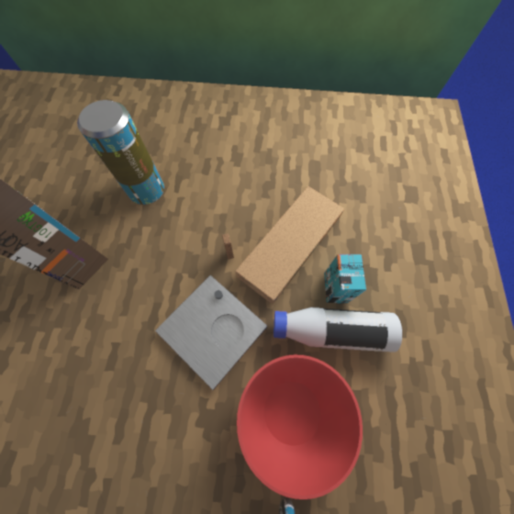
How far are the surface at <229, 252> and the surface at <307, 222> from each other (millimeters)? 111
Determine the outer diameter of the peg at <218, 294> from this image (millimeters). 10
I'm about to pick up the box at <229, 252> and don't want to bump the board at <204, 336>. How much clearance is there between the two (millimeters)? 32
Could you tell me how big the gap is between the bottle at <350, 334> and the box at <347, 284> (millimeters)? 12
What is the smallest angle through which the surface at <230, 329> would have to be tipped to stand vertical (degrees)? 90
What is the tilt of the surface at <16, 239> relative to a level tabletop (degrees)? 90
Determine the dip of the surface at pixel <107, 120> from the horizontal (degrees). 0
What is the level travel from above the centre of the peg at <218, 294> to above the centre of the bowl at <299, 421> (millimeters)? 155
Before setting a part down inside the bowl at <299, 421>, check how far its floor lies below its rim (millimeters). 55
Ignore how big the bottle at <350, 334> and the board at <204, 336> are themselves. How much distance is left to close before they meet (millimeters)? 8
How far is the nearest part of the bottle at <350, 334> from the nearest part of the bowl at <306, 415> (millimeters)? 21
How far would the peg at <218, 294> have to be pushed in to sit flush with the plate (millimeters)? 8
